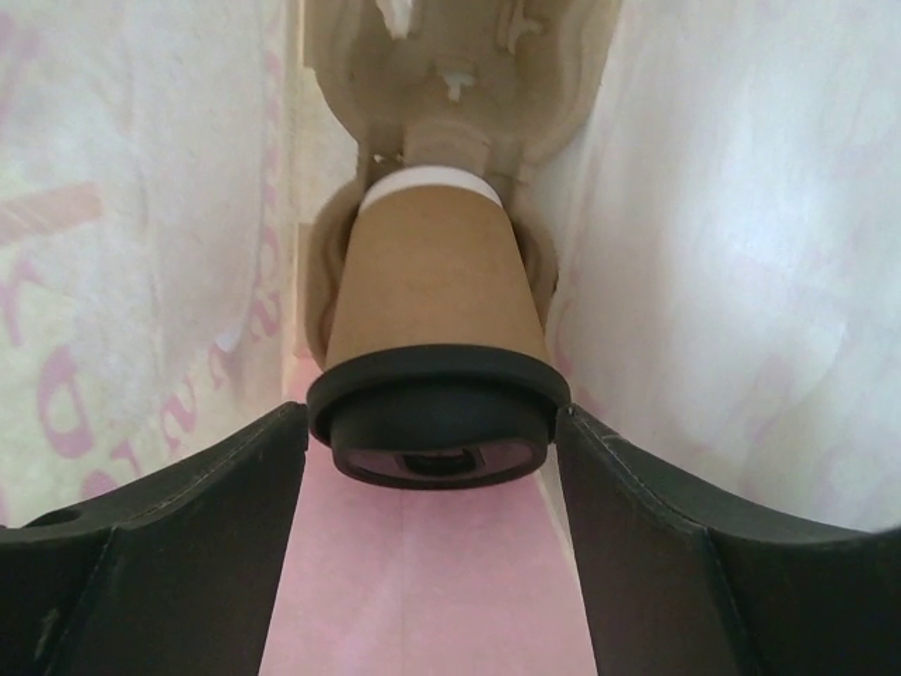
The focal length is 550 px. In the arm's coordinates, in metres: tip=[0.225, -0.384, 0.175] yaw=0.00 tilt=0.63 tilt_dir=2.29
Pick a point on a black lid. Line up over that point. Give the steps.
Black lid: pixel (424, 416)
Where the gripper would land: (430, 414)
Offset right in the picture ≈ -0.001 m
Offset up in the picture ≈ 0.000 m
Picture right, in the arm's axes = (cos(yaw), sin(yaw)) = (cos(0.00), sin(0.00)) = (1.000, 0.000)
Picture up, in the arm's axes = (-sin(yaw), cos(yaw)) = (0.000, 1.000)
Move = offset right * picture right + offset up * picture up = -0.001 * (1.000, 0.000) + 0.000 * (0.000, 1.000) = (-0.001, 0.000) m
Target = tip + move = (0.225, -0.384) + (-0.001, 0.000) = (0.224, -0.384) m
Distance to move = sqrt((-0.001)^2 + 0.000^2) = 0.001 m
Lined up before moving (within 0.02 m)? 0.001 < 0.02, so yes
